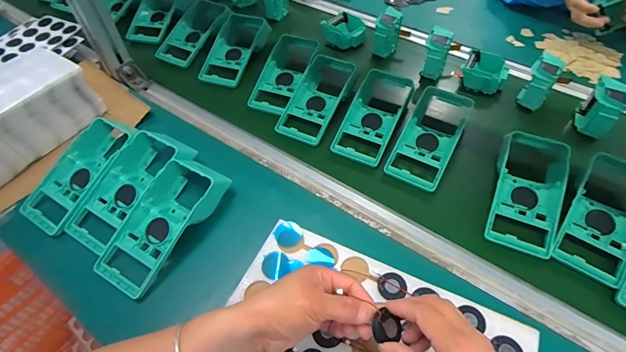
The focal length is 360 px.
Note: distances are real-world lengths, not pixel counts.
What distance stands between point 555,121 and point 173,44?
76.1 cm

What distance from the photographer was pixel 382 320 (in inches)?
12.38

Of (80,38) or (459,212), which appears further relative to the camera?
(80,38)

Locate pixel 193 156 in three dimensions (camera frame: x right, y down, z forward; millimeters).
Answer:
(-180, -30, 537)

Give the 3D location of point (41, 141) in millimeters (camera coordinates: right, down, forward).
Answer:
(-434, -55, 570)

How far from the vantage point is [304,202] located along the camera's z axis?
1.701ft

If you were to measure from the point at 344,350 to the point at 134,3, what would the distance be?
872mm

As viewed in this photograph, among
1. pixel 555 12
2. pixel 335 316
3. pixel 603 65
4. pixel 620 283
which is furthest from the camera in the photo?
pixel 555 12

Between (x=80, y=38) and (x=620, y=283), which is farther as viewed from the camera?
(x=80, y=38)

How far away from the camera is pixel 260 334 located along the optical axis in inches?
11.77

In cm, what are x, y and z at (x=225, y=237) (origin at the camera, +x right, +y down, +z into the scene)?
(-12.1, 8.5, 49.3)

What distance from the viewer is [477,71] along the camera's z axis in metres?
0.65

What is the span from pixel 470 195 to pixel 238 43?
58.4cm

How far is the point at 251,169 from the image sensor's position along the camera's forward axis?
1.809ft

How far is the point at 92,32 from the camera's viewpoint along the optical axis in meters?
0.64

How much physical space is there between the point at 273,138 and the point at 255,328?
0.39 m

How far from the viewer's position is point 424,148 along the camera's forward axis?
55.5cm

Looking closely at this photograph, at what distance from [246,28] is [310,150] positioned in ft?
1.26

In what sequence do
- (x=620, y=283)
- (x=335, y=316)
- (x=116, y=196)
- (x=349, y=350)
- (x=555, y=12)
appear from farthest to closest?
1. (x=555, y=12)
2. (x=116, y=196)
3. (x=620, y=283)
4. (x=349, y=350)
5. (x=335, y=316)

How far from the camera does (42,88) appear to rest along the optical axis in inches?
21.24

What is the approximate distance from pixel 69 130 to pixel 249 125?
0.983 ft

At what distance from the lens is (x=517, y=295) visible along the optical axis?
0.42 metres

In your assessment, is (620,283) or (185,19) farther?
(185,19)
